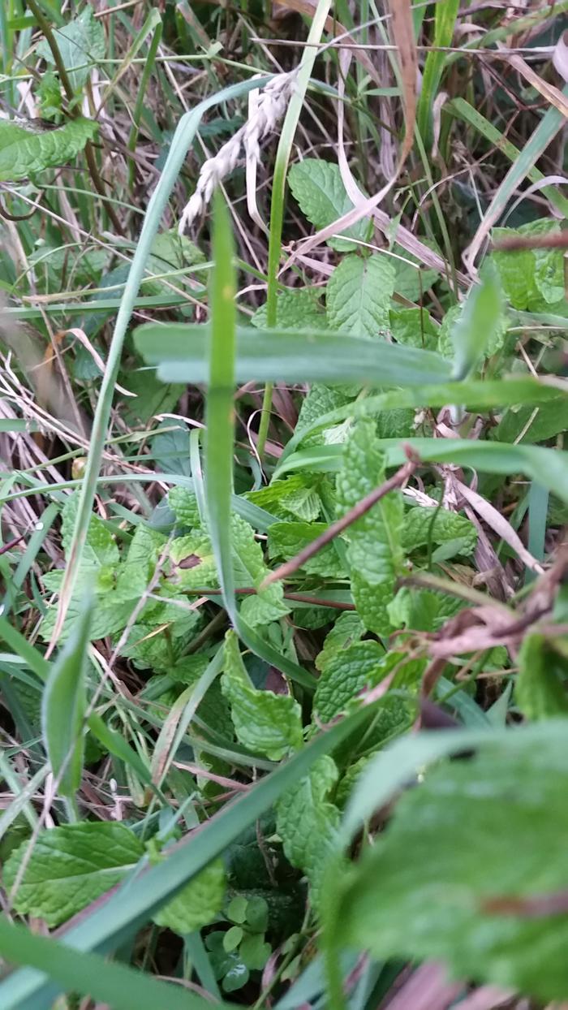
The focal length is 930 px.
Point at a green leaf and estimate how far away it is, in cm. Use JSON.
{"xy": [289, 356], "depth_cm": 21.0}
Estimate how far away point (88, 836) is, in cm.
23.4
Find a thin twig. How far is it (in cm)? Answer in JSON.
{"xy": [341, 524], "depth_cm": 22.3}
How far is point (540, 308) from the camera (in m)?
0.301
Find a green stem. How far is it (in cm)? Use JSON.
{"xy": [123, 323], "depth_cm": 27.8}
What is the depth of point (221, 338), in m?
0.196
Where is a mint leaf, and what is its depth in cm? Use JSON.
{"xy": [372, 529], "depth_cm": 23.7}
